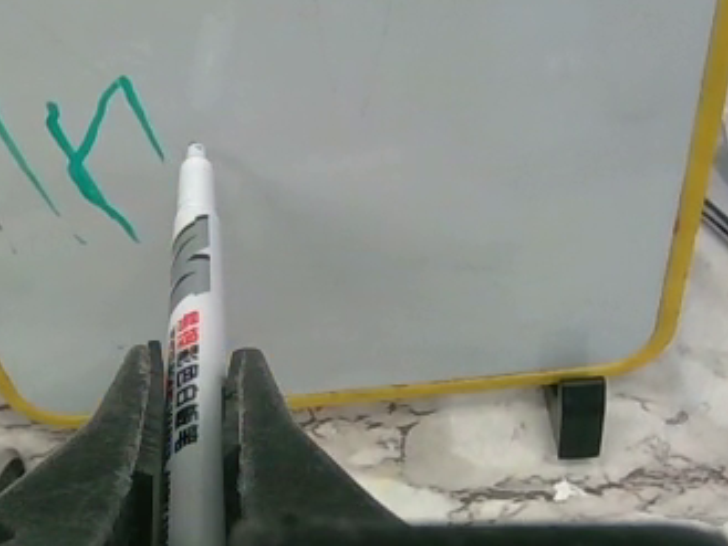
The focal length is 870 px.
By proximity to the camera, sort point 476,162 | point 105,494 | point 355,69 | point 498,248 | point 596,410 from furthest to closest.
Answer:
point 596,410, point 498,248, point 476,162, point 355,69, point 105,494

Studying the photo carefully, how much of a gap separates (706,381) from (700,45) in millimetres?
135

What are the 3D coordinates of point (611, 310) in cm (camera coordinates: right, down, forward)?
(7.1, 1.1, 26.5)

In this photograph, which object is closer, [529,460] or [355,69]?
[355,69]

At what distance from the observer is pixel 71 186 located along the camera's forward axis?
0.705ft

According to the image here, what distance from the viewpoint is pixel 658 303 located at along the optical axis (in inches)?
10.41

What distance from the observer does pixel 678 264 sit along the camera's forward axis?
25.2 cm

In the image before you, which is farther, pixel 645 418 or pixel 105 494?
pixel 645 418

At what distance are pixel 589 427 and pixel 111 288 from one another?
0.500ft

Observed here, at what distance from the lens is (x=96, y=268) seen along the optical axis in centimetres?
23.6

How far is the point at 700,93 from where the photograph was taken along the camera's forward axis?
213 mm

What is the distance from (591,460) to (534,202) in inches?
4.07

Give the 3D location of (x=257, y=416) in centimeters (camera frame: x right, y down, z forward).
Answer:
(-1.4, 1.9, 11.3)

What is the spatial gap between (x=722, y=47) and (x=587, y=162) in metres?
0.039

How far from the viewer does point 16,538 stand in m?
0.071

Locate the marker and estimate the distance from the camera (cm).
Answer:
(186, 308), 15.2 cm

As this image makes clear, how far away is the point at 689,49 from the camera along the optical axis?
0.670ft

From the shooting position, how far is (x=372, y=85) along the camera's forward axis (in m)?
0.201
